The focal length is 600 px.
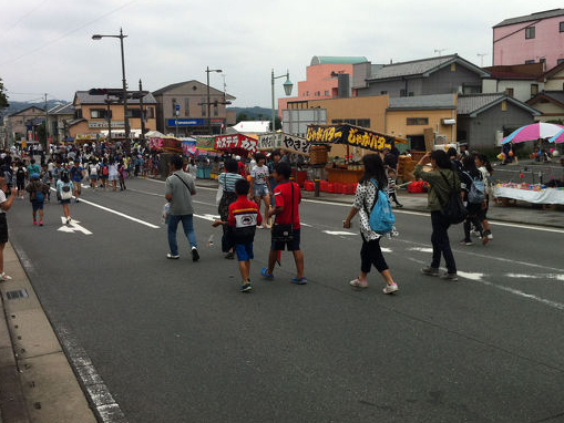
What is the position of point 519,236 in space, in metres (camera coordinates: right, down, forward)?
(4.98, 0.52, 12.74)

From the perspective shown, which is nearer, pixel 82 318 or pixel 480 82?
pixel 82 318

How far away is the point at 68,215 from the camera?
658 inches

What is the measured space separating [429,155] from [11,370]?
251 inches

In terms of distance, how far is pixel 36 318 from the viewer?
7342 mm

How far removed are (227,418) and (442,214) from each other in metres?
5.03

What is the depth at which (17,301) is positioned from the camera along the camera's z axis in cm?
818

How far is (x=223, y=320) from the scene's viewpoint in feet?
22.9

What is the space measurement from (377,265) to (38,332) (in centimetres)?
421

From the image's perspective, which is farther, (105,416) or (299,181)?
(299,181)

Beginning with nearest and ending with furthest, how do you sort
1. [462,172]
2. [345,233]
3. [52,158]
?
[462,172] → [345,233] → [52,158]

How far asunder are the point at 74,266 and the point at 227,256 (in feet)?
8.90

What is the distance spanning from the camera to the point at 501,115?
1656 inches

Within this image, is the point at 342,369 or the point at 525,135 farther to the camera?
the point at 525,135

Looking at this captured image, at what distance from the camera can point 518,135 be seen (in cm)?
1781

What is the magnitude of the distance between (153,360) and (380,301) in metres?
3.10

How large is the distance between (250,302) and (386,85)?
1724 inches

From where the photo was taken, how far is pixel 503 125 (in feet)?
138

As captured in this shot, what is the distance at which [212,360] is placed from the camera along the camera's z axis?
572cm

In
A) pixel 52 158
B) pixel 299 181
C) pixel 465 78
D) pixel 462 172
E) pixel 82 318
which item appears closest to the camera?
pixel 82 318

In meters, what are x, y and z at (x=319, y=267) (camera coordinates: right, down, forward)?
(0.61, 0.91, 9.80)

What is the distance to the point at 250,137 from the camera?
26939mm

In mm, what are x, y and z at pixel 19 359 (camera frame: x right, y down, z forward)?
(-2615, 1472, 5944)
